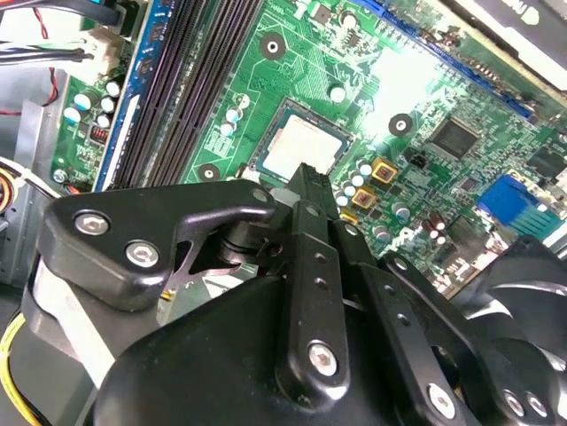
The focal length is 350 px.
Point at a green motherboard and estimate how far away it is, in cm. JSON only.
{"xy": [331, 90], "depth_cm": 17.2}
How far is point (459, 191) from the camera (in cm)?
20.1
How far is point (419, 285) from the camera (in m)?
0.112
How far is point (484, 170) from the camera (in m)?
0.194
